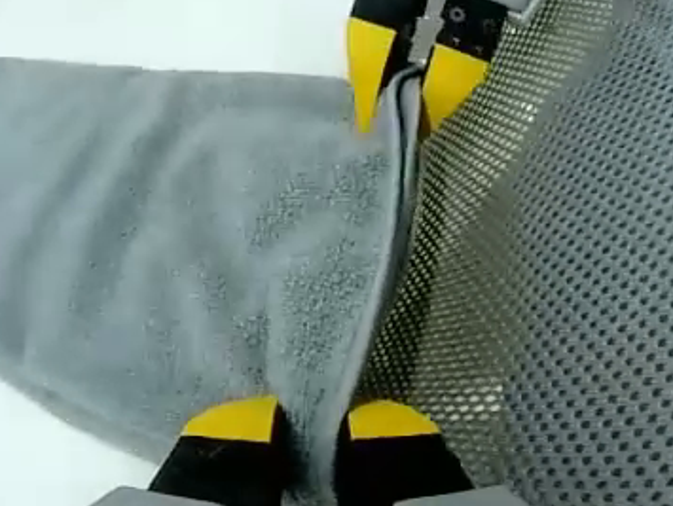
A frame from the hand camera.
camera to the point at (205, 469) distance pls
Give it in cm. 7.3
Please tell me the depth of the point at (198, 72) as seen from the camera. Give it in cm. 21.2
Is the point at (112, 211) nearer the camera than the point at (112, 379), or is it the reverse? point at (112, 379)
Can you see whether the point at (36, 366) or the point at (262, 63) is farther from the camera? point at (262, 63)
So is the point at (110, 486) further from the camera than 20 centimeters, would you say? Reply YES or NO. NO
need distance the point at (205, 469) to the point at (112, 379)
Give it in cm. 7.7
